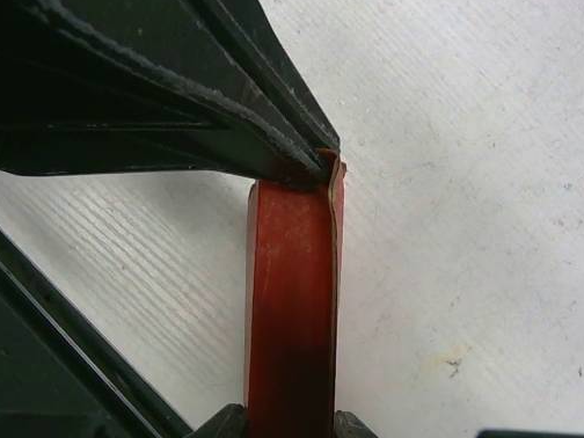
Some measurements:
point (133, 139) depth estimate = 10.1 centimeters
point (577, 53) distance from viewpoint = 21.6 centimeters
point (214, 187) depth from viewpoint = 20.2 centimeters
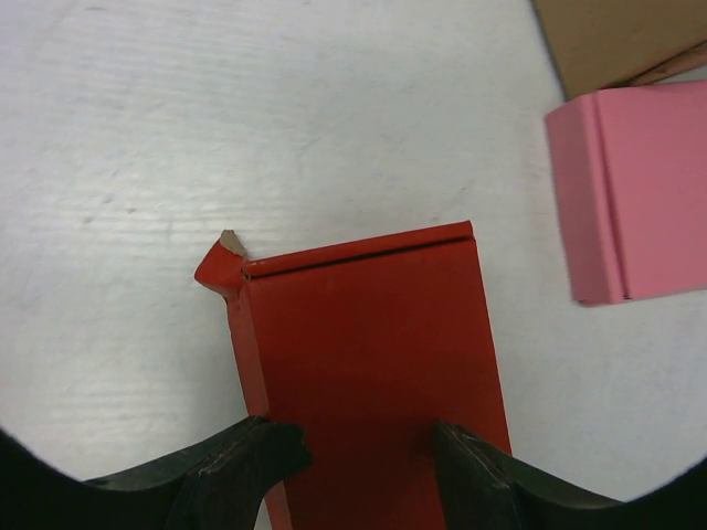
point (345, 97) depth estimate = 16.9 centimeters
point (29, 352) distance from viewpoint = 14.3 centimeters
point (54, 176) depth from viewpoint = 14.7 centimeters
